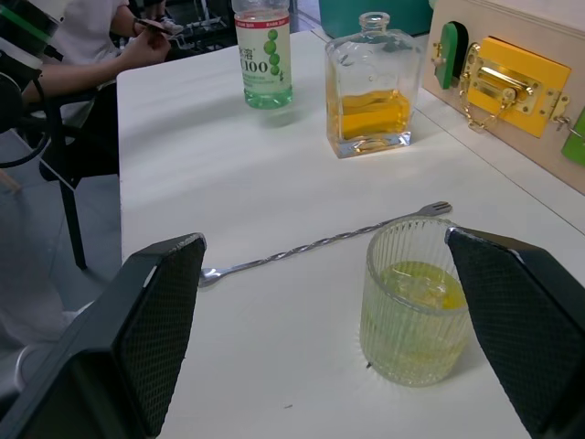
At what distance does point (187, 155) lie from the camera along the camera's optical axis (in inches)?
17.24

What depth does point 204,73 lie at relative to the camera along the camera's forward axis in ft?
1.999

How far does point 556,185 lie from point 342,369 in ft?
0.934

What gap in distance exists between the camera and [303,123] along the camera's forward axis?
473 millimetres

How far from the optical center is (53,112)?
0.879 meters

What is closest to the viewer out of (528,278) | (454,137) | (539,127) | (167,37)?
(528,278)

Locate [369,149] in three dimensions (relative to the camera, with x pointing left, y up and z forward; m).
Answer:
(-0.088, 0.076, 0.412)

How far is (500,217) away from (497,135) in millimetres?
130

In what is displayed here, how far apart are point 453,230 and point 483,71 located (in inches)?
14.85

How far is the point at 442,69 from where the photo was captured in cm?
45.4

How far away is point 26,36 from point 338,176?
0.336 m

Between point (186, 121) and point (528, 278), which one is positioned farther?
point (186, 121)

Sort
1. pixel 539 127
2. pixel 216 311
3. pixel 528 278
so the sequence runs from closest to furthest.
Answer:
pixel 528 278, pixel 216 311, pixel 539 127

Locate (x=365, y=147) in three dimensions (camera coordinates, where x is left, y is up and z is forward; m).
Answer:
(-0.083, 0.078, 0.411)

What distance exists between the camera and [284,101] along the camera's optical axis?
1.556ft

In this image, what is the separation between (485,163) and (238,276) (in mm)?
290

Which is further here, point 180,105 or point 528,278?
point 180,105

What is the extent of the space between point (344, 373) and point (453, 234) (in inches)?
6.82

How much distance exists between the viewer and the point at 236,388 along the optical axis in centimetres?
23.9

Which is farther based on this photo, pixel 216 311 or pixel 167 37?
pixel 167 37

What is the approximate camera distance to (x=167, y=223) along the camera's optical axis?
355 millimetres

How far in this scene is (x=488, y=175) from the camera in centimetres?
37.3

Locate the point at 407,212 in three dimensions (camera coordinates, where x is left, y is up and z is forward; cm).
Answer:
(-10.9, 0.3, 34.3)
